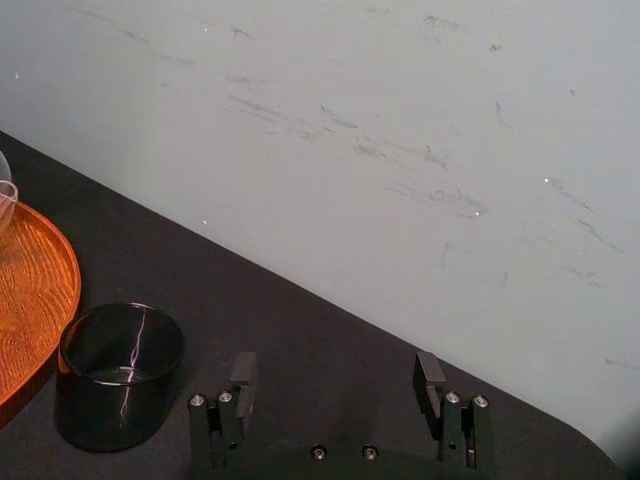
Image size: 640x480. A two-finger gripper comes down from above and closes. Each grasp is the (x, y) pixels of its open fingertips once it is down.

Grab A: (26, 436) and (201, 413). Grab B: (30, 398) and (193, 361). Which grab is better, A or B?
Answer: B

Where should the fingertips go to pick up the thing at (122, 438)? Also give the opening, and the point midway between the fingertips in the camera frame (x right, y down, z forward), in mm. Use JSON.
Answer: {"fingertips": [[33, 374], [194, 377]], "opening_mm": 88, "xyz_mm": [-123, 79, 237]}

